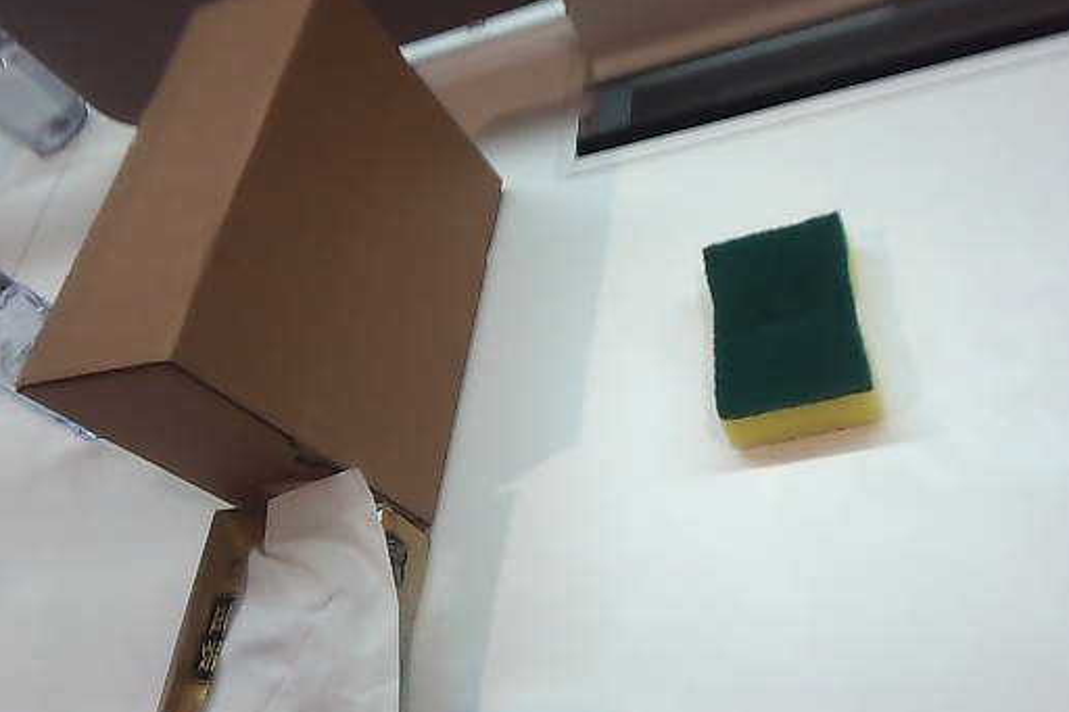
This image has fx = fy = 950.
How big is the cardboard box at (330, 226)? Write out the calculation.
True size ≈ 24.2 cm
Endpoints: (206, 488), (406, 67)
Size in pixels = √((406 − 206)² + (488 − 67)²) = 466 px
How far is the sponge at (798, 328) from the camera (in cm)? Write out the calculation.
True size ≈ 6.6 cm
Endpoints: (714, 346), (857, 316)
Size in pixels = √((857 − 714)² + (346 − 316)²) = 146 px
Depth = focal length × true size / size in pixels = 950 × 6.6 / 146 = 42.9 cm
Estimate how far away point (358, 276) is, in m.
0.456
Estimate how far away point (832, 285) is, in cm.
43.8
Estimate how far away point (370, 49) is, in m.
0.488
